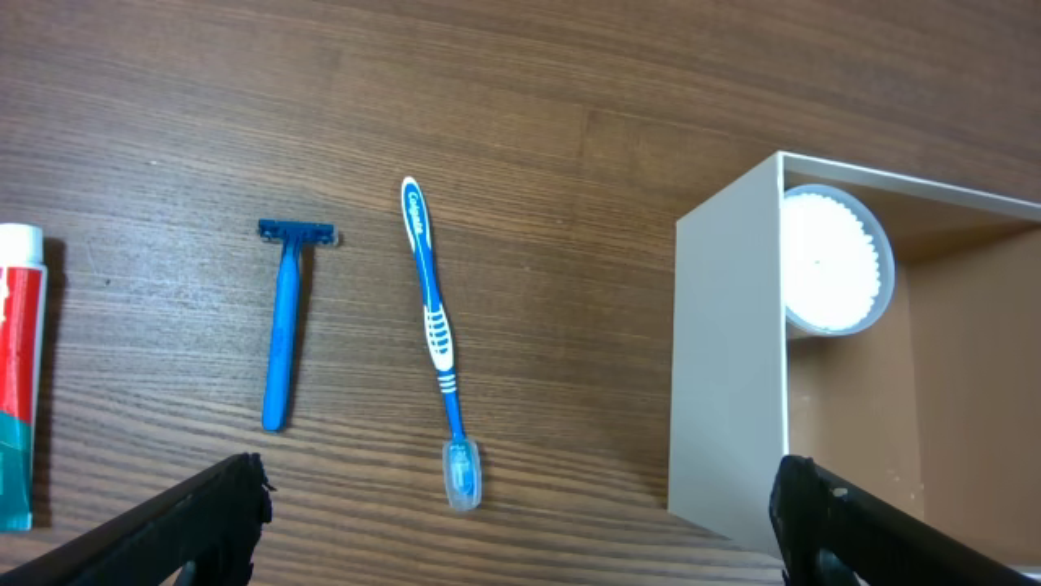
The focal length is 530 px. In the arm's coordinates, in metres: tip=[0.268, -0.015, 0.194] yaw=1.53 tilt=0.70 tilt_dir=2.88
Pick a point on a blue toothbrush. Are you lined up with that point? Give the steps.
Blue toothbrush: pixel (461, 454)
Going straight down, the gripper lands at: (448, 437)
Offset right in the image: about 0.006 m
Offset up in the image: about -0.008 m
Image right, in the arm's axes = (cos(yaw), sin(yaw)) = (cos(1.53), sin(1.53)) = (0.041, 0.999)
Image up, in the arm's axes = (-sin(yaw), cos(yaw)) = (-0.999, 0.041)
Move = offset right * image right + offset up * image up = 0.006 * (0.041, 0.999) + (-0.008) * (-0.999, 0.041) = (0.008, 0.006) m
Goal = tip + move = (0.268, -0.015) + (0.008, 0.006) = (0.276, -0.009) m
Length of the move = sqrt(0.008^2 + 0.006^2) = 0.010 m
Lined up (within 0.02 m)? 0.010 < 0.02, so yes
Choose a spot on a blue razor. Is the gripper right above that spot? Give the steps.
Blue razor: pixel (301, 235)
Going straight down, the gripper lands at: (448, 437)
Offset right in the image: about -0.085 m
Offset up in the image: about 0.107 m
Image right, in the arm's axes = (cos(yaw), sin(yaw)) = (cos(1.53), sin(1.53)) = (0.041, 0.999)
Image up, in the arm's axes = (-sin(yaw), cos(yaw)) = (-0.999, 0.041)
Move = offset right * image right + offset up * image up = -0.085 * (0.041, 0.999) + 0.107 * (-0.999, 0.041) = (-0.110, -0.081) m
Goal = tip + move = (0.268, -0.015) + (-0.110, -0.081) = (0.158, -0.096) m
Length of the move = sqrt((-0.110)^2 + (-0.081)^2) = 0.137 m
Lined up (within 0.02 m)? 0.137 >= 0.02, so no
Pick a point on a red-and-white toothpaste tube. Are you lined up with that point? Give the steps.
Red-and-white toothpaste tube: pixel (23, 271)
Going straight down, the gripper lands at: (448, 437)
Offset right in the image: about -0.208 m
Offset up in the image: about 0.077 m
Image right, in the arm's axes = (cos(yaw), sin(yaw)) = (cos(1.53), sin(1.53)) = (0.041, 0.999)
Image up, in the arm's axes = (-sin(yaw), cos(yaw)) = (-0.999, 0.041)
Move = offset right * image right + offset up * image up = -0.208 * (0.041, 0.999) + 0.077 * (-0.999, 0.041) = (-0.085, -0.205) m
Goal = tip + move = (0.268, -0.015) + (-0.085, -0.205) = (0.183, -0.220) m
Length of the move = sqrt((-0.085)^2 + (-0.205)^2) = 0.222 m
Lined up (within 0.02 m)? 0.222 >= 0.02, so no
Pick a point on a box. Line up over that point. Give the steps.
Box: pixel (901, 401)
Going straight down, the gripper lands at: (448, 437)
Offset right in the image: about 0.306 m
Offset up in the image: about 0.025 m
Image right, in the arm's axes = (cos(yaw), sin(yaw)) = (cos(1.53), sin(1.53)) = (0.041, 0.999)
Image up, in the arm's axes = (-sin(yaw), cos(yaw)) = (-0.999, 0.041)
Move = offset right * image right + offset up * image up = 0.306 * (0.041, 0.999) + 0.025 * (-0.999, 0.041) = (-0.012, 0.307) m
Goal = tip + move = (0.268, -0.015) + (-0.012, 0.307) = (0.256, 0.292) m
Length of the move = sqrt((-0.012)^2 + 0.307^2) = 0.307 m
Lined up before moving (within 0.02 m)? 0.307 >= 0.02, so no
